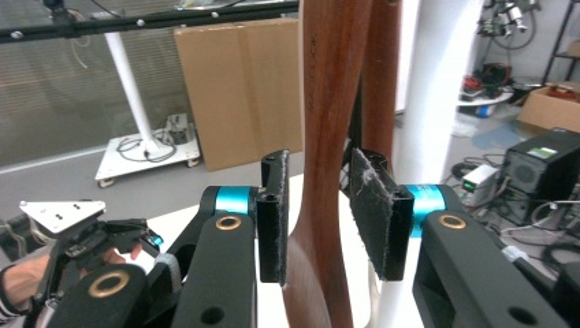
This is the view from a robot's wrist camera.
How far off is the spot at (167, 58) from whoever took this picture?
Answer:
230.1 cm
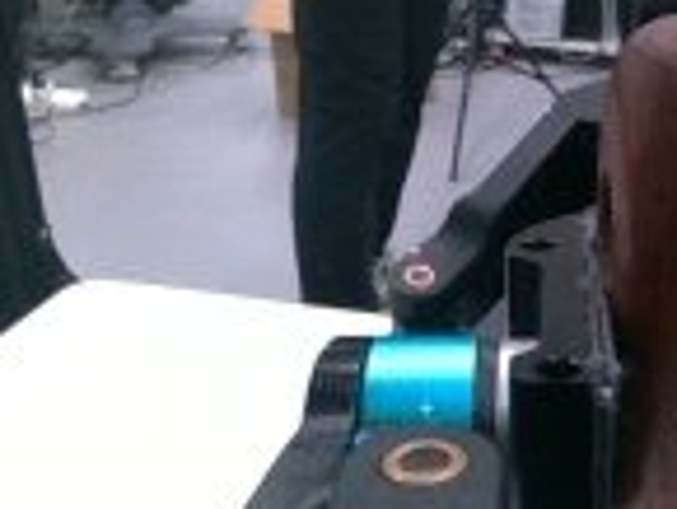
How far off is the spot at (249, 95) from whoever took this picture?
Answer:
323.6 cm
